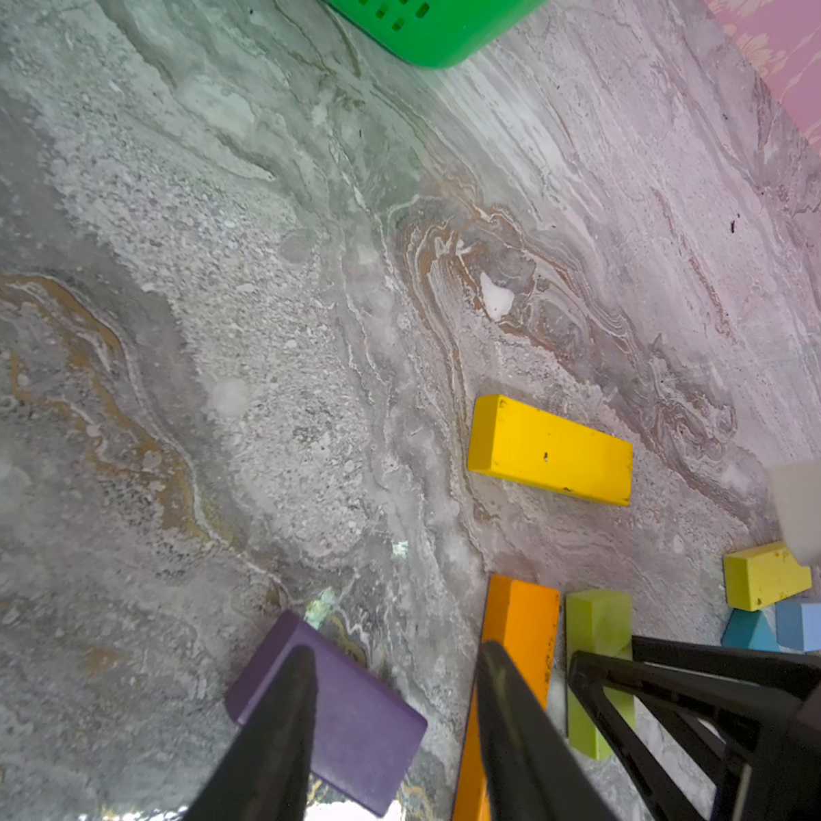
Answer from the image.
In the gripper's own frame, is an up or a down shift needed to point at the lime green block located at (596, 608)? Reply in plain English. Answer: To aim directly at the lime green block located at (596, 608), the end effector must shift, in its own frame, down.
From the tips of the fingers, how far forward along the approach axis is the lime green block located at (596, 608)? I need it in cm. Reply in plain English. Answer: Along where the gripper points, the separation between its tips and the lime green block located at (596, 608) is 8.0 centimetres.
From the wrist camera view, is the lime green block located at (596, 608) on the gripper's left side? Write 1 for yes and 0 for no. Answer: 0
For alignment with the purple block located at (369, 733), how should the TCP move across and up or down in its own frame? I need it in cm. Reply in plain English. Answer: To line the gripper up with the purple block located at (369, 733) in its own frame, it should move 0.9 centimetres left and 6.2 centimetres down.
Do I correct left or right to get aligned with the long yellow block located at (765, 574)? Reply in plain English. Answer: The side of the gripper that the long yellow block located at (765, 574) is on is the right.
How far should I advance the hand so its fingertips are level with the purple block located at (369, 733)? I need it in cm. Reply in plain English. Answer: The gripper's remaining advance to be level with the purple block located at (369, 733) is 2.2 centimetres.
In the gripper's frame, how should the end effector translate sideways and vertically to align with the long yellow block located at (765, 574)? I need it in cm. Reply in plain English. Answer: Aligning the claw with the long yellow block located at (765, 574) in gripper coordinates takes 23.0 centimetres right and 13.0 centimetres down.
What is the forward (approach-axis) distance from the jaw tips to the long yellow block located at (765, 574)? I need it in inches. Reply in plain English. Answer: Counting only the direction the gripper points, the long yellow block located at (765, 574) is ahead of the jaw tips by 5.8 inches.
